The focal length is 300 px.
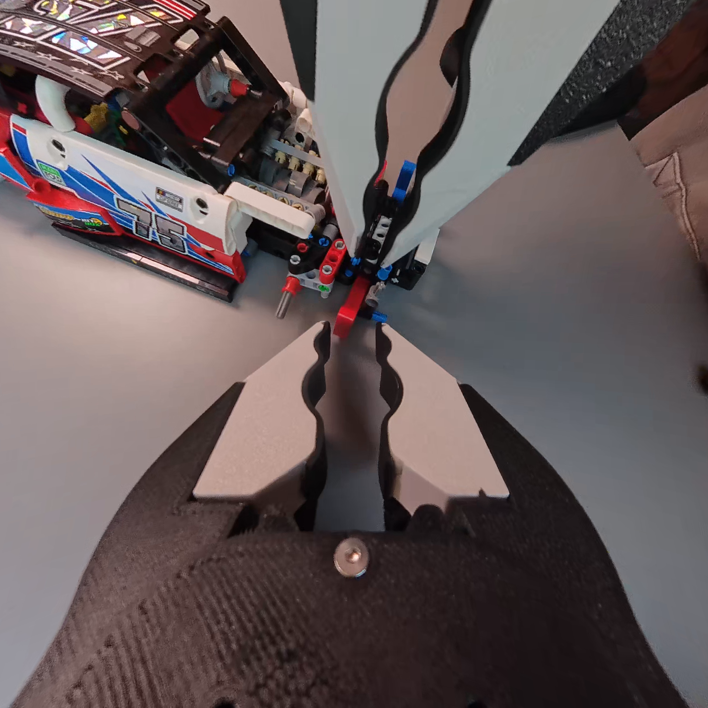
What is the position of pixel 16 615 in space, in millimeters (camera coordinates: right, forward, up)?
(-122, 108, -95)

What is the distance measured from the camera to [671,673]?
130 mm

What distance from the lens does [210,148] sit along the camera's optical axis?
13.0 cm

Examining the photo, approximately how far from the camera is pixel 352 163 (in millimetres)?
97

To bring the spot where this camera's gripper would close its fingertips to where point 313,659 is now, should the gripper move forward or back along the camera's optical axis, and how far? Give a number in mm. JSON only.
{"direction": "back", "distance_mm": 113}

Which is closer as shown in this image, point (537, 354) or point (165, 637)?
point (165, 637)

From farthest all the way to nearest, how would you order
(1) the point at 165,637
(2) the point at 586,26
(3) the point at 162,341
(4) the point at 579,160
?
(4) the point at 579,160
(3) the point at 162,341
(2) the point at 586,26
(1) the point at 165,637

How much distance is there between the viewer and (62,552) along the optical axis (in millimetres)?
115

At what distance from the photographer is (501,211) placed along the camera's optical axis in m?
0.211

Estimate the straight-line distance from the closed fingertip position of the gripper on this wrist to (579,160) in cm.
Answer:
24.8

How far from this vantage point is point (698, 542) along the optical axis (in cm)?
15.1

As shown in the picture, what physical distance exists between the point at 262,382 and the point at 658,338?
0.245 metres

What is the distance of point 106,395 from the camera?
13.6 centimetres

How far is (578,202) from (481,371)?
169mm

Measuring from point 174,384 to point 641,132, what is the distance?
418mm

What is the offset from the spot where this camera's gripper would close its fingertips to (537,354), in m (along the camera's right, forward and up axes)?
(0.109, 0.023, -0.015)

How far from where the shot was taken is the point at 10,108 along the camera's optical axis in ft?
0.385

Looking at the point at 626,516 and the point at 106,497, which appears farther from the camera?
the point at 626,516

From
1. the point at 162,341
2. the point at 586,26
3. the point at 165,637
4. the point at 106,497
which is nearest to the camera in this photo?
the point at 165,637

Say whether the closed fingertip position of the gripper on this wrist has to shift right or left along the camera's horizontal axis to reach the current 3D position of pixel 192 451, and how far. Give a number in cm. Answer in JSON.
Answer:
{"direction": "left", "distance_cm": 4.0}

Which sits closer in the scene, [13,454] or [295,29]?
[295,29]

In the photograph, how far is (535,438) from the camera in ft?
0.518

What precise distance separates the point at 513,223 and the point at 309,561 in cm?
23.5

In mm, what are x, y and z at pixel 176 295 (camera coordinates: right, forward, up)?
(-94, 157, 31)

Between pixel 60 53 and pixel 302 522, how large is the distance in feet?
0.661

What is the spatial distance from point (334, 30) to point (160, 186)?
9.4 centimetres

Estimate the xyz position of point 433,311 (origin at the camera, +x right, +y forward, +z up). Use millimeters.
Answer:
(47, 176, 25)
